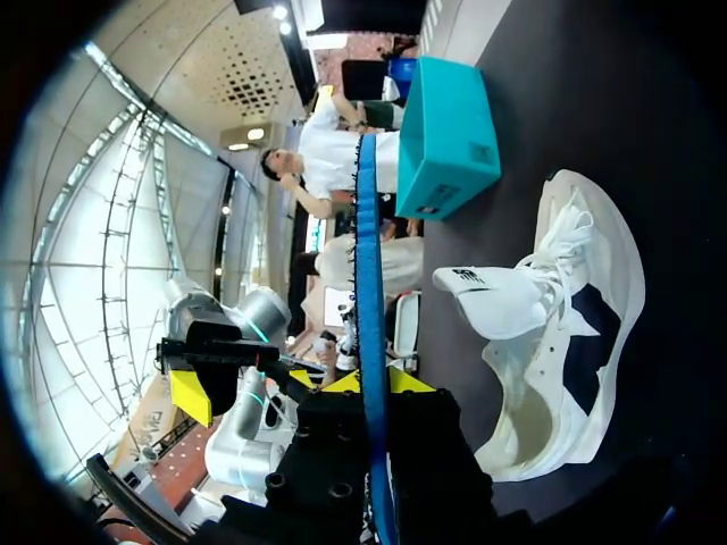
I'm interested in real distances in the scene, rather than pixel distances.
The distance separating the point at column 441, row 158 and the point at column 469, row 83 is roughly 227 mm.
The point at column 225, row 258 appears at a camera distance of 5423 mm.
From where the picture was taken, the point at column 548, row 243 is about 146 mm away.
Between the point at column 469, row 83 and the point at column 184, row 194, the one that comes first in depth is the point at column 469, row 83.
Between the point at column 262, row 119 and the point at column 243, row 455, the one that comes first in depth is the point at column 243, row 455.
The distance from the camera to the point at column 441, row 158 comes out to 337 mm.
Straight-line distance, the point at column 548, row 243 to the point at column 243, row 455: 585 mm.
